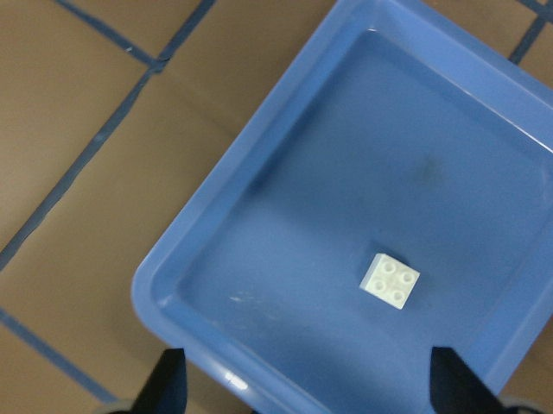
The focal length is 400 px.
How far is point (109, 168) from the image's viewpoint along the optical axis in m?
0.33

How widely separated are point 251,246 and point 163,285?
75 millimetres

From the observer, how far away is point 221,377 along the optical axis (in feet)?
0.94

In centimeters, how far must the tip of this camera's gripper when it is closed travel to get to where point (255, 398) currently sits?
15.2

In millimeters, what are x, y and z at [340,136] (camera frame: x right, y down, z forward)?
(51, -61, 337)

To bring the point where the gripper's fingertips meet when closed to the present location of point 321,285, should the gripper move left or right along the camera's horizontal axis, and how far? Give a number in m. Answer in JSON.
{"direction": "right", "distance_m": 0.023}

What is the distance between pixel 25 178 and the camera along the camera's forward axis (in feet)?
1.08

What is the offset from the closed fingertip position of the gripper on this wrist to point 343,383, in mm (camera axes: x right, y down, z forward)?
(39, 83, 161)

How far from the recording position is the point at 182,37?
342 mm

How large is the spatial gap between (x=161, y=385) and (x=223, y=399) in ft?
0.75

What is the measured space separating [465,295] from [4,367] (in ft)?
1.24

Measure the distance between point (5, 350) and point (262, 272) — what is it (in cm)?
21.5

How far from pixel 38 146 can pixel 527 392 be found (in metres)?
0.45

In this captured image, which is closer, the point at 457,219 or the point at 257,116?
the point at 257,116

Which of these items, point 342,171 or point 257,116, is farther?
point 342,171

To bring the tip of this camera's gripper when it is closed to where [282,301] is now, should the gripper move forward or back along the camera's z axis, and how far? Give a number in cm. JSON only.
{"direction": "forward", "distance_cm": 16.5}

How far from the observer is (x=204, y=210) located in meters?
0.30

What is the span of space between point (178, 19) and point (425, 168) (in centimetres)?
24.6

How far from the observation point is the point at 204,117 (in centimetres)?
33.7

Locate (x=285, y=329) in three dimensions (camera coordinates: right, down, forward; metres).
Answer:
(0.006, 0.098, 0.324)

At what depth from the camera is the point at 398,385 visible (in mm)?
322

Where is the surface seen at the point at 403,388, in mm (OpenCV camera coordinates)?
(101, 145, 322)

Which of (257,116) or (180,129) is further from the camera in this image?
(180,129)

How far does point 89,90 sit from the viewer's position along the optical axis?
337 millimetres

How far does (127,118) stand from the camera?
336 millimetres
